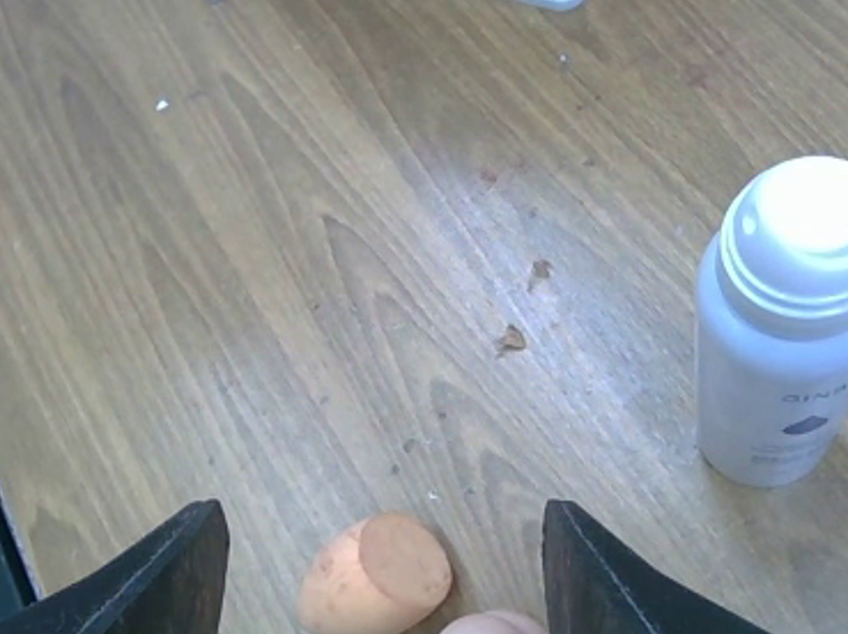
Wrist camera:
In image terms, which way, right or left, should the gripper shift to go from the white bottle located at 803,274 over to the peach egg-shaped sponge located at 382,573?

left

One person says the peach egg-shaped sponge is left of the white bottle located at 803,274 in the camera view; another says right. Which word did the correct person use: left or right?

left

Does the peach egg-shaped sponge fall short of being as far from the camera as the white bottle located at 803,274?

no

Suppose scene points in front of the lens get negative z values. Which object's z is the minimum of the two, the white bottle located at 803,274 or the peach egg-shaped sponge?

the peach egg-shaped sponge

